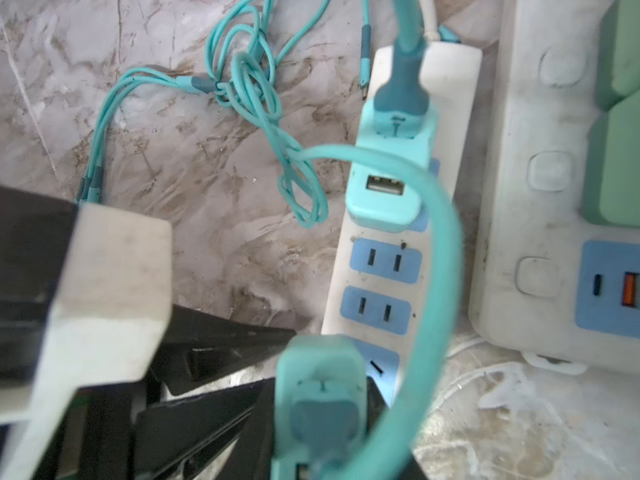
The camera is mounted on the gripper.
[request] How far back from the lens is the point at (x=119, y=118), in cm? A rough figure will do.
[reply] 23 cm from the camera.
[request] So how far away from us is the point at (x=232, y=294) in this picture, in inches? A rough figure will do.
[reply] Depth: 8 in.
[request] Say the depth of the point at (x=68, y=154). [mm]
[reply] Somewhere near 249 mm.
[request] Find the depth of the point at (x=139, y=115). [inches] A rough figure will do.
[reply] Roughly 9 in.
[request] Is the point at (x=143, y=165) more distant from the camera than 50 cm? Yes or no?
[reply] No
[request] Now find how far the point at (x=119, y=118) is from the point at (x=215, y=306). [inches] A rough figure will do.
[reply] It comes to 7 in.
